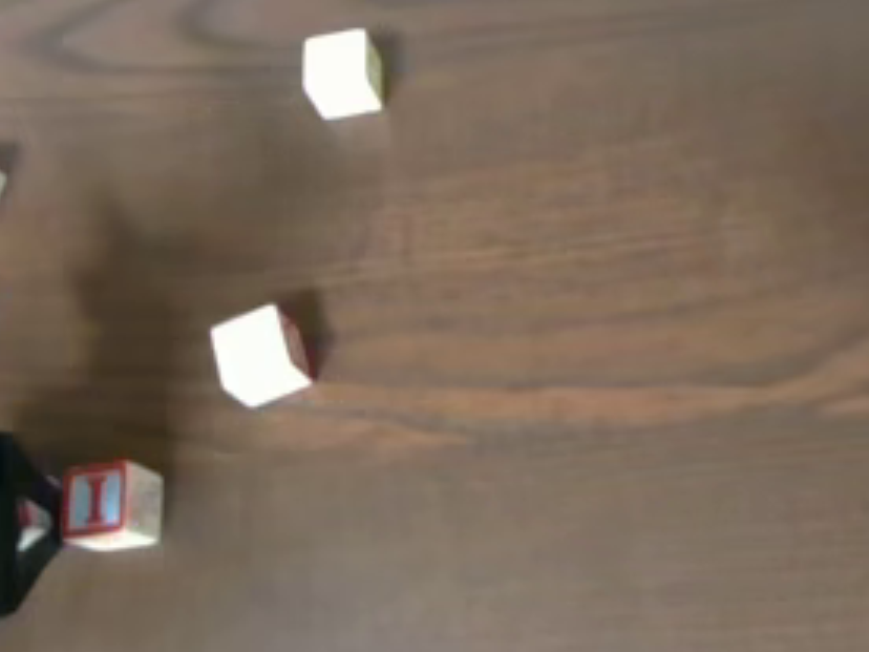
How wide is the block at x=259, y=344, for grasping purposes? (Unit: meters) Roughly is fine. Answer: I'd estimate 0.04 meters.
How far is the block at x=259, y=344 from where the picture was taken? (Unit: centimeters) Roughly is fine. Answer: 43 centimeters or so.
